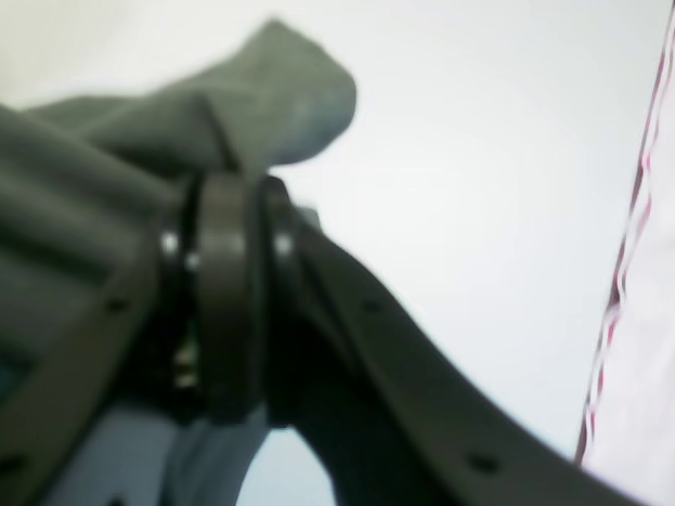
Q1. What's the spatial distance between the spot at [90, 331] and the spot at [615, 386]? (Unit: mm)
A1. 442

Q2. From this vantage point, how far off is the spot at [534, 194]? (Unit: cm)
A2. 37.2

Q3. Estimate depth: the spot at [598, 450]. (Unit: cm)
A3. 43.4

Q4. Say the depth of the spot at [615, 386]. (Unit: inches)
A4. 17.7

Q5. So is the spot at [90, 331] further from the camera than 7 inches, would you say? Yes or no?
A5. no

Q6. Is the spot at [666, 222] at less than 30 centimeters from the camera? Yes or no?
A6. no

